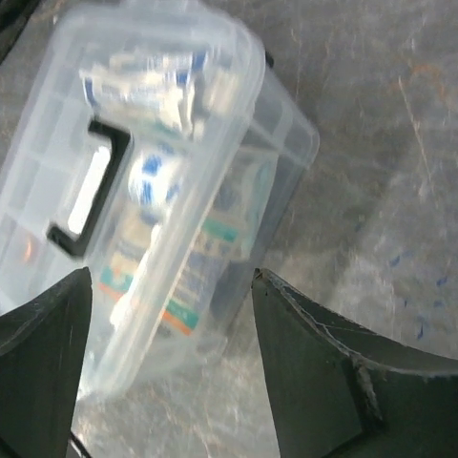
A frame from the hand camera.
**Question:** Give the depth of the black handle relative to the camera. (Unit: centimeters)
**Answer:** 23.5cm

**Question:** Verify: TCP axis passes within 1cm of the lid at (136, 119). True or false?
**Answer:** False

**Question:** How far does the TCP still need to travel forward to reach the level of the lid at (136, 119) in centimeters?
**Answer:** 11.1cm

**Question:** left or right of the gripper, the black handle?
**Answer:** Left

